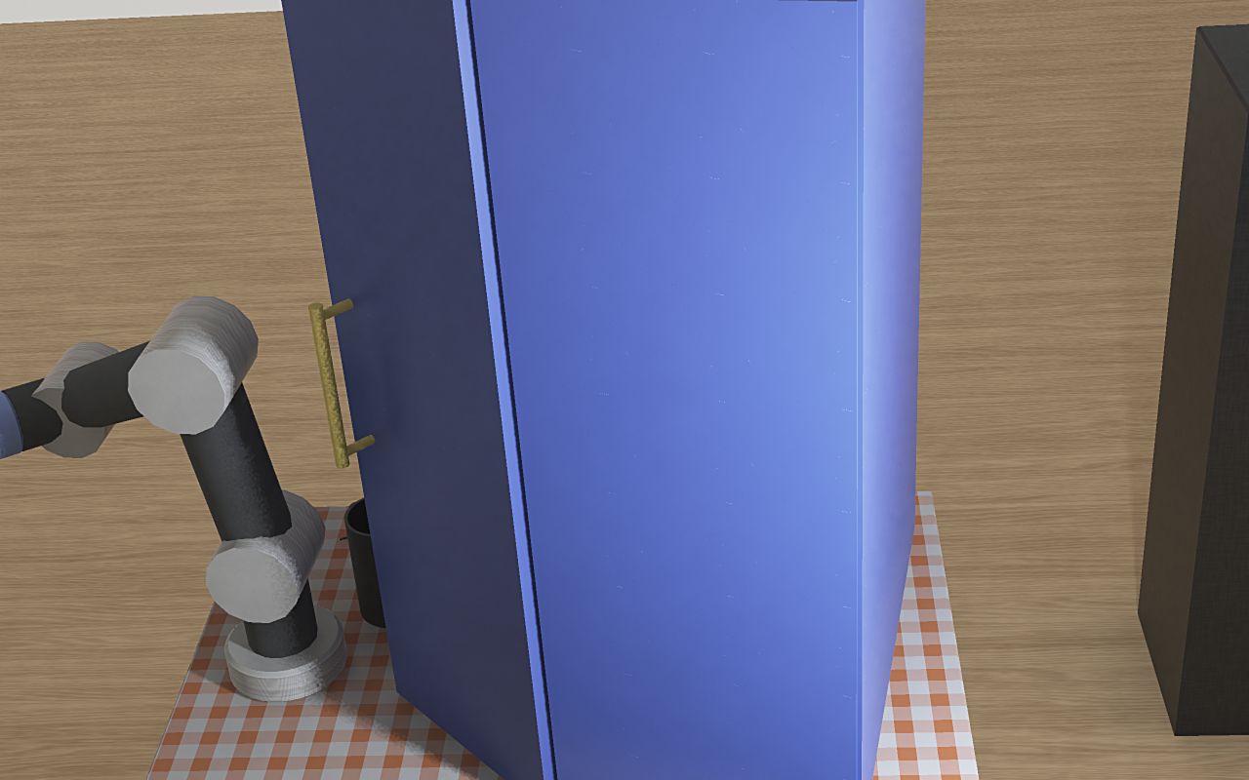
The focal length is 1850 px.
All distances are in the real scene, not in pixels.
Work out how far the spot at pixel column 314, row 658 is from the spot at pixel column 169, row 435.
2.31 meters.
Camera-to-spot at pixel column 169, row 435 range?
3.85 meters.
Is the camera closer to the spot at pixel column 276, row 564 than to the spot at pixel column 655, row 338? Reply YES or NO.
NO.
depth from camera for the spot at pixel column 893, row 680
1.62 meters.
